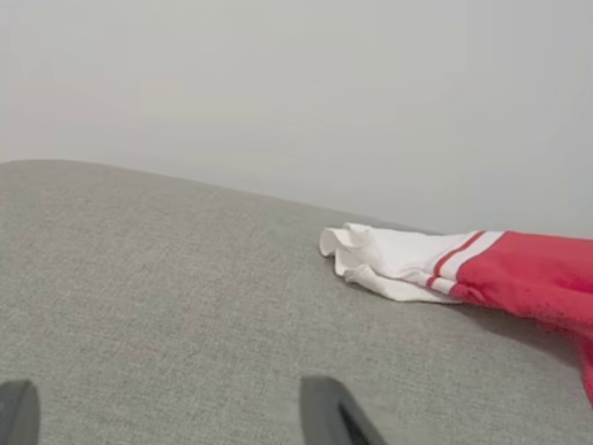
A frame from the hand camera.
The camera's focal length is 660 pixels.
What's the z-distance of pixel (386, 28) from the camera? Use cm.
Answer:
About 61.9 cm.
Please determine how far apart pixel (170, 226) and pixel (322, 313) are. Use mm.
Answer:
About 127 mm.
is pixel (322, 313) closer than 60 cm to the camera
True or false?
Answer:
True.
